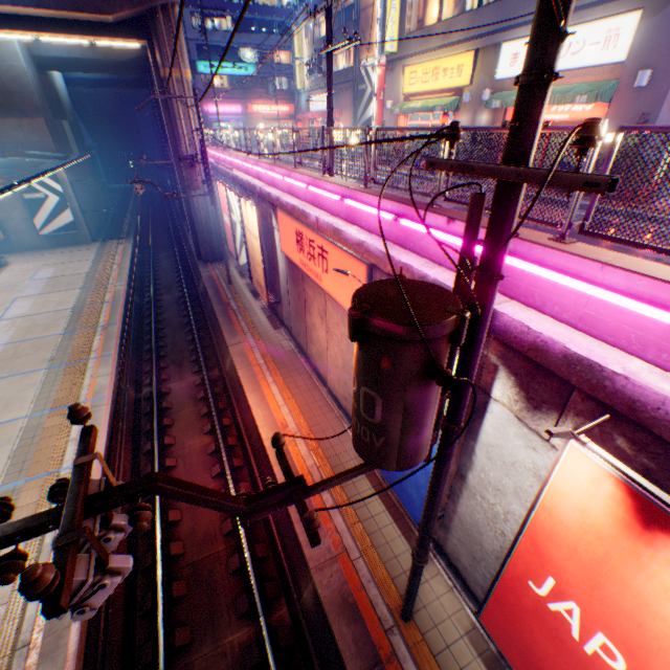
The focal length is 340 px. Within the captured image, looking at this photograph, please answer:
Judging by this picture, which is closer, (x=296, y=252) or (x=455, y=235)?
(x=455, y=235)

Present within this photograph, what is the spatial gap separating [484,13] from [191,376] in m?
20.9

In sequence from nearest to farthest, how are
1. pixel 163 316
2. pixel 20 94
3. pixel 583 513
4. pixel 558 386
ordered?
pixel 583 513
pixel 558 386
pixel 163 316
pixel 20 94

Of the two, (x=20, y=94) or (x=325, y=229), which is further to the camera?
(x=20, y=94)

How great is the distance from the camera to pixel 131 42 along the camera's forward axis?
18438 millimetres

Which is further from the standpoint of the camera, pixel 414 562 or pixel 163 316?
pixel 163 316

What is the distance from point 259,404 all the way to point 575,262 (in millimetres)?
10274

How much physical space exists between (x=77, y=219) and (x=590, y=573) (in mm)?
36166

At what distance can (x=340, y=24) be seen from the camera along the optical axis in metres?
31.2

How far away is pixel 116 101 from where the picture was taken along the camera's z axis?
61.7 metres

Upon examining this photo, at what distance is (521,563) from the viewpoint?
438 cm

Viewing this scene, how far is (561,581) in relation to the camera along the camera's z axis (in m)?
3.87

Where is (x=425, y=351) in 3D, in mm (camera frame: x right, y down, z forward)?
(663, 119, 2451)

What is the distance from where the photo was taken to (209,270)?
23.2 m

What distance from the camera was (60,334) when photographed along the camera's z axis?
1605 centimetres

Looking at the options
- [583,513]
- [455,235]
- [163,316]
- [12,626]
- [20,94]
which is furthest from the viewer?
[20,94]

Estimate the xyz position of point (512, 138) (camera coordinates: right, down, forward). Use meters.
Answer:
(1.25, -1.38, 2.36)

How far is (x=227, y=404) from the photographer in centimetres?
1367

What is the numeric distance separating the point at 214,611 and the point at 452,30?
24.7 metres

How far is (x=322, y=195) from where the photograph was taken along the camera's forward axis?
964cm

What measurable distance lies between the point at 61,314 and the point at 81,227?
14.7m

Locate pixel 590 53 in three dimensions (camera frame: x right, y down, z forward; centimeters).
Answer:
(907, -996, 1188)

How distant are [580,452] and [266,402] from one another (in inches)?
396
